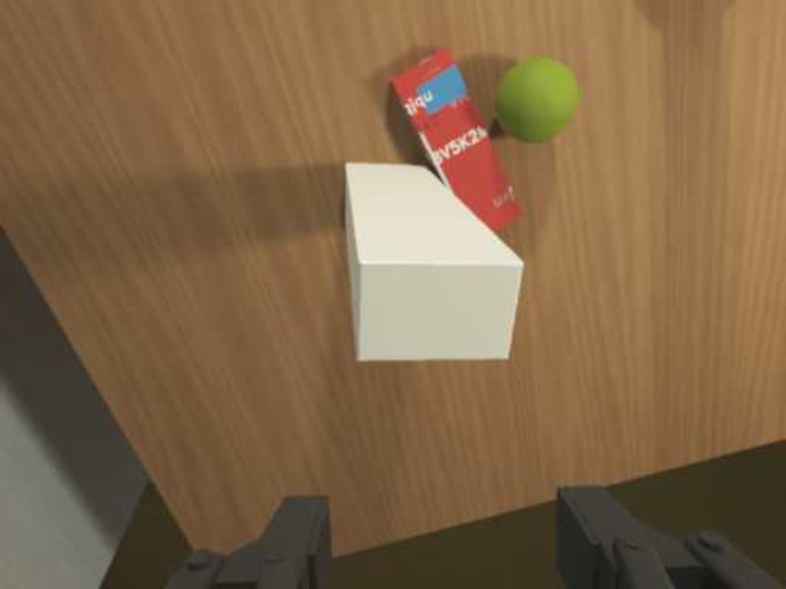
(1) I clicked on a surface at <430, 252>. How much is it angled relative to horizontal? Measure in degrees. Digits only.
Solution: 90
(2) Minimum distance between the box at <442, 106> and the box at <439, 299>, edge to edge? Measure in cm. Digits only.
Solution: 0.6
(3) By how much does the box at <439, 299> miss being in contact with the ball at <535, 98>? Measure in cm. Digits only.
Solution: 6.0
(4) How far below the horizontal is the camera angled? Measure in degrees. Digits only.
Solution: 66
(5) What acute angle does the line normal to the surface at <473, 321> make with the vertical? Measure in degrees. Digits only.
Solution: 0
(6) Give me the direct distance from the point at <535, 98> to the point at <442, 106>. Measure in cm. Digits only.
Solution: 6.5
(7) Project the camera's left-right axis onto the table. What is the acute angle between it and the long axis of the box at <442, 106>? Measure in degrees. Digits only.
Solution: 61
